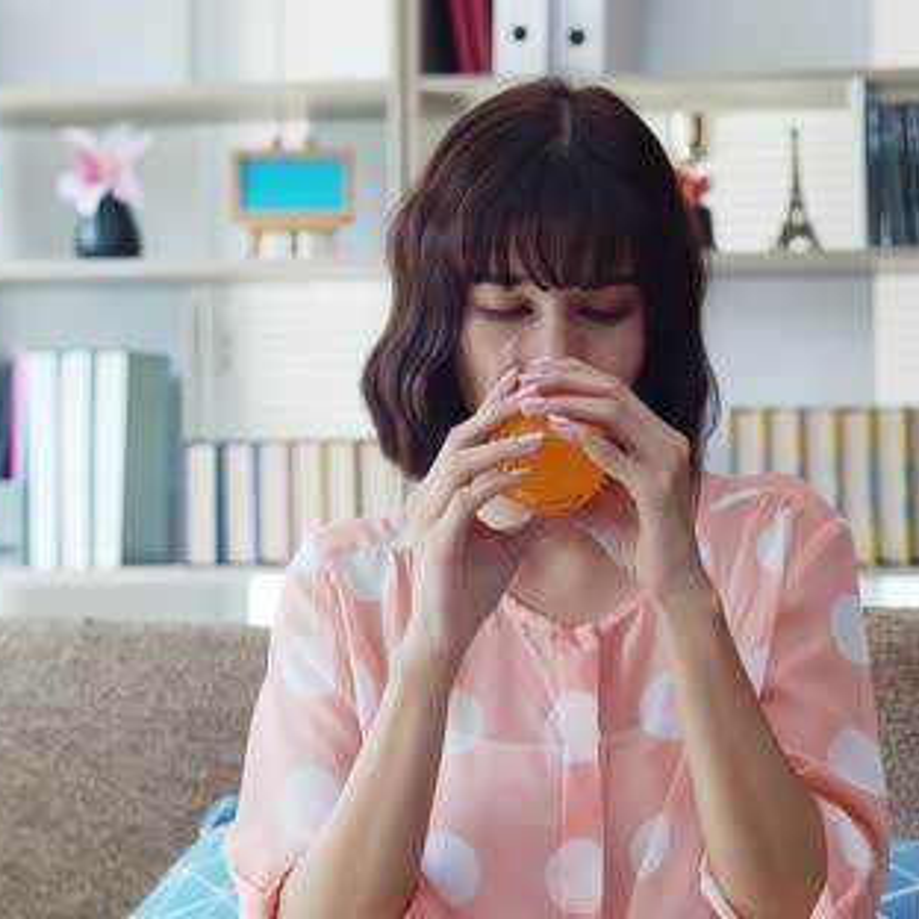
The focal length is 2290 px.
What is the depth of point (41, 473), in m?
3.62
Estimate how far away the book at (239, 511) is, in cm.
362.1
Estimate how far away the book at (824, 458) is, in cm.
347.7
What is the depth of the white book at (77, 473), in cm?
360.7
